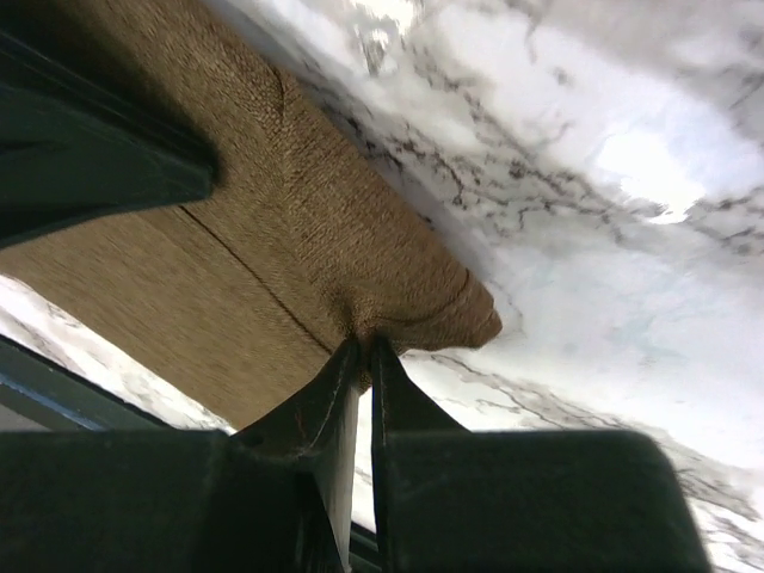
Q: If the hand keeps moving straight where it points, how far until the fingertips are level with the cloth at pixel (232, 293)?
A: roughly 30mm
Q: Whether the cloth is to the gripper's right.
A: no
